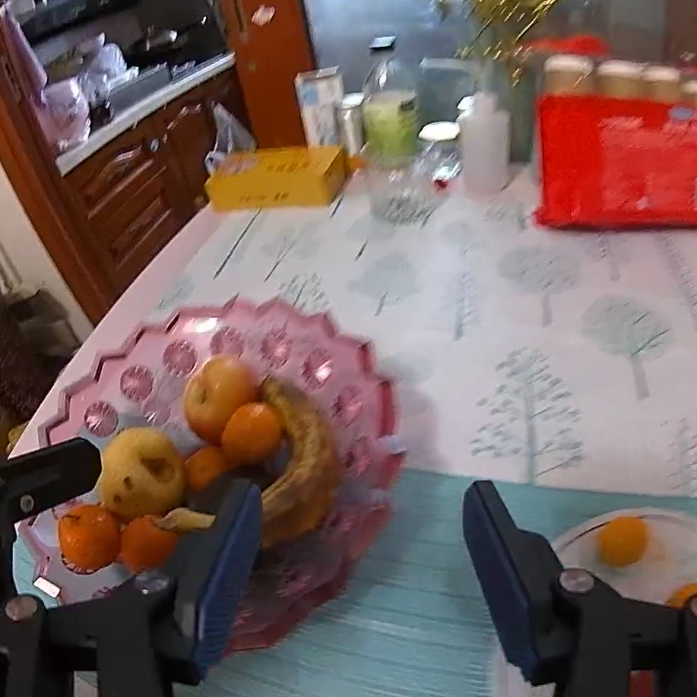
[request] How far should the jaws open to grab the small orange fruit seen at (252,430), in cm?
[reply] Around 4.2 cm.
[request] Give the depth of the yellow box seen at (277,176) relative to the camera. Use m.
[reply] Around 0.566 m.
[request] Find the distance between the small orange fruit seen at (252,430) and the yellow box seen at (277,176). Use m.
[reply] Around 0.409 m.
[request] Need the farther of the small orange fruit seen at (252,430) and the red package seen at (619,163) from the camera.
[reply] The red package.
